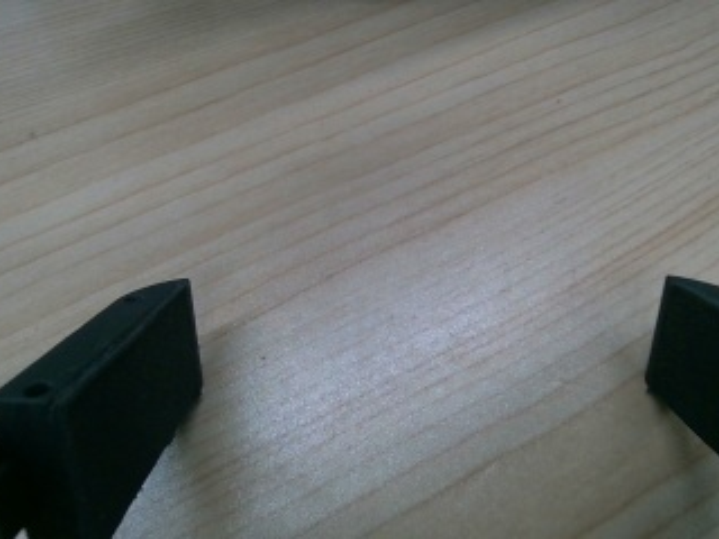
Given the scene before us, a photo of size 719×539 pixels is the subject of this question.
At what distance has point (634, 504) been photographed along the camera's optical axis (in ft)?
0.371

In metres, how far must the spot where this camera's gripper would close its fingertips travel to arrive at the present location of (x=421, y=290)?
0.029

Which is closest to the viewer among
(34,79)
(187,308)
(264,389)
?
(187,308)

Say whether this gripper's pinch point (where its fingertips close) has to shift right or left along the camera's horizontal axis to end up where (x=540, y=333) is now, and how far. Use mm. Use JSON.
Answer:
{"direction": "right", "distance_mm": 38}

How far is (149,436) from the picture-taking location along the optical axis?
8.0 cm

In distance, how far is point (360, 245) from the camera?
0.493ft

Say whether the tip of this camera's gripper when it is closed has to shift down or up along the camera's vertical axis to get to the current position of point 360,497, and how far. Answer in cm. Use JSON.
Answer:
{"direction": "down", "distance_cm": 4.7}

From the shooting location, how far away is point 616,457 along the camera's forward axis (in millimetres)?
118

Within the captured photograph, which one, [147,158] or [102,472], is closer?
[102,472]

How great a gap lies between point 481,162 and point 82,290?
0.434 feet

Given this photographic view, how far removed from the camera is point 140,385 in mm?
77

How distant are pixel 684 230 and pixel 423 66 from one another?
4.27 inches

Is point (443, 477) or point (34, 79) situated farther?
point (34, 79)

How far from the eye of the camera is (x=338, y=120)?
0.176 m

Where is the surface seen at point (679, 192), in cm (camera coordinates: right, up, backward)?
(10.4, 2.5, -15.5)

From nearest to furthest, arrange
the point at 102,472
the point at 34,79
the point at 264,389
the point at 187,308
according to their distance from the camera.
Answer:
the point at 102,472 < the point at 187,308 < the point at 264,389 < the point at 34,79

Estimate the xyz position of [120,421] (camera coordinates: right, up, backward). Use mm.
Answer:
(-35, -22, -71)

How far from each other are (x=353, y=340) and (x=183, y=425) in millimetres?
48

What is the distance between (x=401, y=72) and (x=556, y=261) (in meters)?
0.094

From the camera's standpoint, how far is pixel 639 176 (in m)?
0.158

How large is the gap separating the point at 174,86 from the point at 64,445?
0.161 m

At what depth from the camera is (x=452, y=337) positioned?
13.5 centimetres

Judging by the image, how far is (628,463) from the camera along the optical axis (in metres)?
0.117

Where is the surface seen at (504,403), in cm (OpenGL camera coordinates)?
(3.8, -3.5, -12.6)

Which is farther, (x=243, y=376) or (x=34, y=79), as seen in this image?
(x=34, y=79)

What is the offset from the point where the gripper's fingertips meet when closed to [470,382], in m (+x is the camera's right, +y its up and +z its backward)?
(0.017, -0.022, -0.015)

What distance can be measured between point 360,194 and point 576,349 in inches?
3.15
